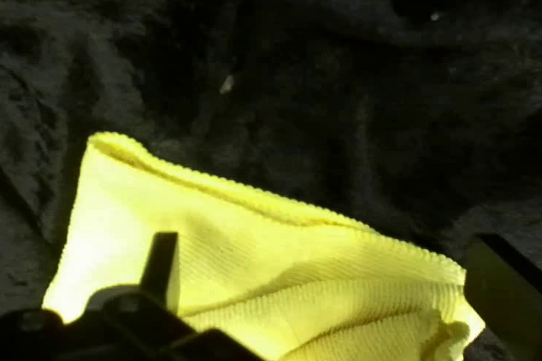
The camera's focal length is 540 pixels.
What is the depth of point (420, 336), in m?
0.181
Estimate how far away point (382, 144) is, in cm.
17.6
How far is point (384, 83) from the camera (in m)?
0.165
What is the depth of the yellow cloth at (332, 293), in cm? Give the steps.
Actual size ≈ 14.6 cm
Opposite edges: (71, 221), (478, 334)
Size in the image = √((478 − 71)² + (334 − 221)²) = 422 px
Depth = focal length × actual size ÷ size in the image = 540 × 14.6 ÷ 422 = 18.7 cm
